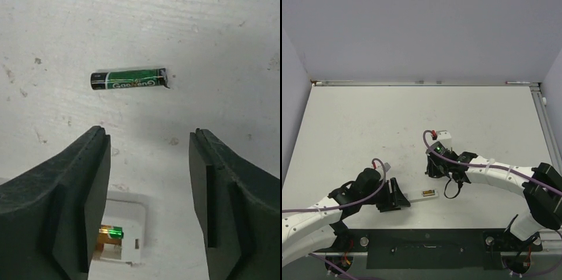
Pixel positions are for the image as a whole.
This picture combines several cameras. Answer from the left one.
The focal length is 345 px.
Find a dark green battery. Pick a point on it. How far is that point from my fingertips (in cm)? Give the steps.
Where the fingertips would meet: pixel (148, 133), depth ~ 14.9 cm
Dark green battery: pixel (130, 79), depth ~ 19.1 cm
Forward = object depth - fingertip depth = 19.1 - 14.9 = 4.2 cm
Right of the fingertips ~ -1.1 cm
Down from the fingertips ~ -2.5 cm
Total distance = sqrt(forward**2 + right**2 + down**2) = sqrt(4.2**2 + (-1.1)**2 + (-2.5)**2) = 5.0 cm
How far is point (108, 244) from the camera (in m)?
0.198
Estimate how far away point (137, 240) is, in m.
0.196
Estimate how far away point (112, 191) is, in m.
0.215
